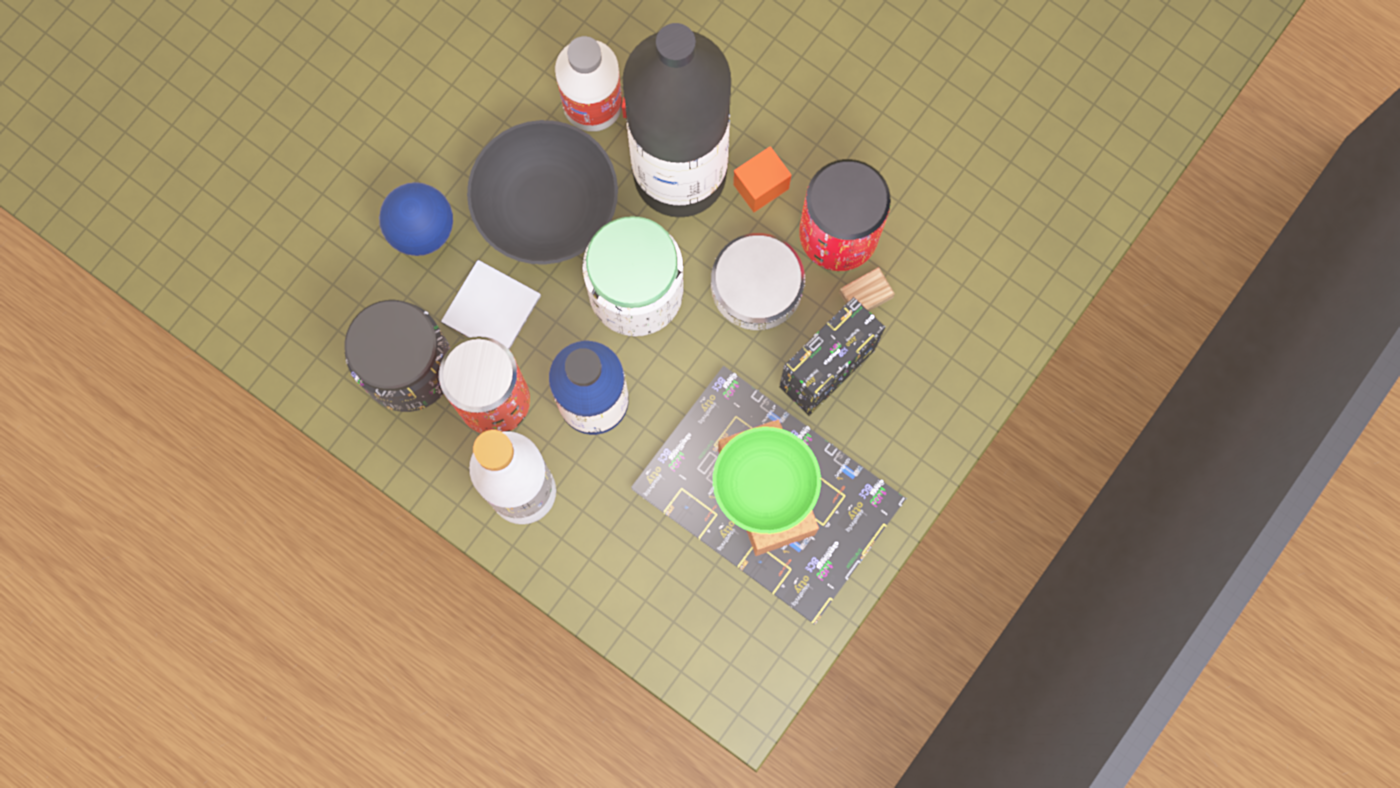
Need depth of the jar at (396, 354) from the camera.
=> Approximately 4.9 feet.
Estimate how far from the lens the tile at (491, 306) is.
=> Approximately 5.2 feet.
check: width of the box at (831, 356) < 0.3 feet?
=> Yes.
Looking at the jar at (396, 354), how wide is it?
=> Approximately 0.4 feet.
